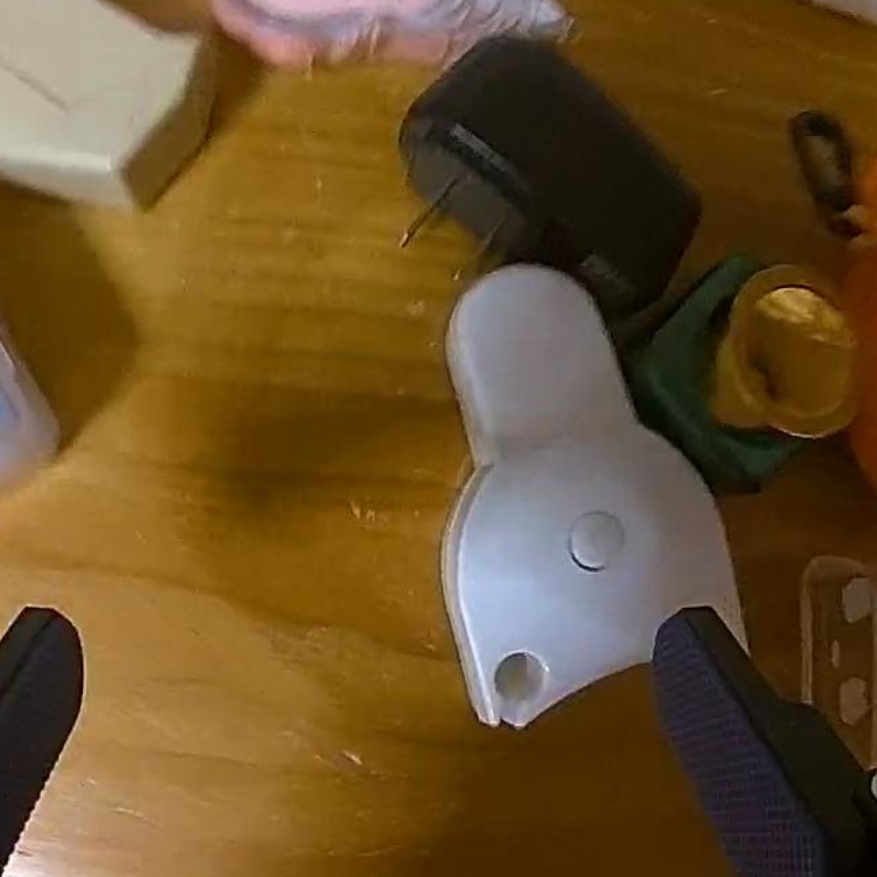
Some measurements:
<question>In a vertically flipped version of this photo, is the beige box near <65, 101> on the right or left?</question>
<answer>left</answer>
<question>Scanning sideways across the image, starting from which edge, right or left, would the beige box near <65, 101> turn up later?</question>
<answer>right</answer>
